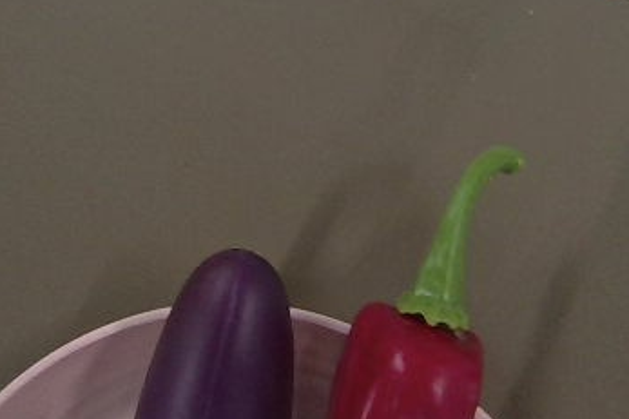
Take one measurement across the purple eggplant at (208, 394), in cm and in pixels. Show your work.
Physical span ≈ 3.8 cm
Edges: (145, 382), (291, 411)
Span in the image = √((291 − 145)² + (411 − 382)²) = 149 px
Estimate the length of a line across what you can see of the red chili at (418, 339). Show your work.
Physical span ≈ 3.2 cm
Edges: (352, 324), (481, 355)
Span in the image = √((481 − 352)² + (355 − 324)²) = 133 px
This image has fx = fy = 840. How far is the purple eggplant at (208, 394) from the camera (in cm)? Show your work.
Distance = focal length × physical span ÷ span in the image = 840 × 3.8 ÷ 149 = 21.4 cm
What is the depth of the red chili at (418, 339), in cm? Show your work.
Distance = focal length × physical span ÷ span in the image = 840 × 3.2 ÷ 133 = 20.2 cm
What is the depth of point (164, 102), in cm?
28.7
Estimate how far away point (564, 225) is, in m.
0.259
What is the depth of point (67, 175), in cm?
28.7
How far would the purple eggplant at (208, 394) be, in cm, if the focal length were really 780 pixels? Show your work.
Distance = focal length × physical span ÷ span in the image = 780 × 3.8 ÷ 149 = 19.9 cm
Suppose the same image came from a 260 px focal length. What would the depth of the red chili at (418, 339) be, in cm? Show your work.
Distance = focal length × physical span ÷ span in the image = 260 × 3.2 ÷ 133 = 6.3 cm
